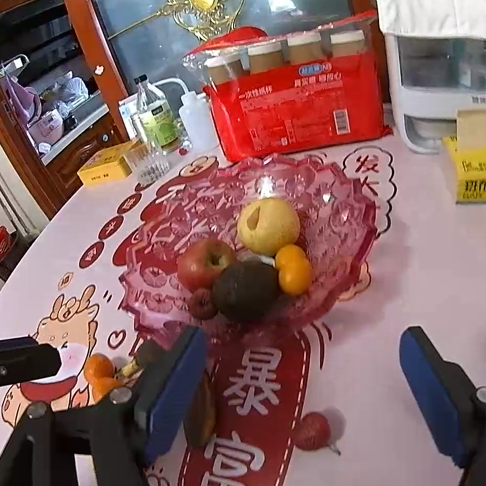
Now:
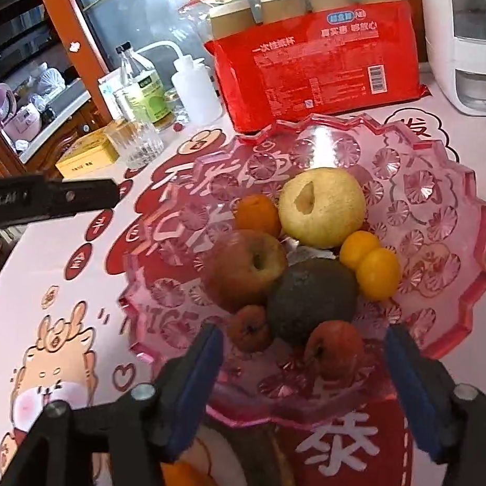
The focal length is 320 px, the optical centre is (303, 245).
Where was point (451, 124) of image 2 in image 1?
[401, 160]
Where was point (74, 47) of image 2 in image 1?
[98, 70]
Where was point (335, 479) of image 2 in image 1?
[245, 418]
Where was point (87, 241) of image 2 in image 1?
[100, 240]
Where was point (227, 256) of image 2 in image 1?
[193, 255]
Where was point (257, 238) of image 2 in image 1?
[216, 244]
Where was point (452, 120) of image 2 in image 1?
[402, 157]
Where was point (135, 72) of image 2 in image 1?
[149, 100]
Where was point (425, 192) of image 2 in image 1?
[343, 218]
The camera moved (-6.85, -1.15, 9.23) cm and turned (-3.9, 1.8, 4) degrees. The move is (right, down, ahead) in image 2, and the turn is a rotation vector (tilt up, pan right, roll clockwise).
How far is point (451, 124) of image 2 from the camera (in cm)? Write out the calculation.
Match in image 1: (401, 160)
Lens distortion: too large to triangulate
Depth ~ 36.3 cm
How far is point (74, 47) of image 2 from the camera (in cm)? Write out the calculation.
Match in image 1: (98, 70)
Lens distortion: too large to triangulate
Depth ~ 48.1 cm
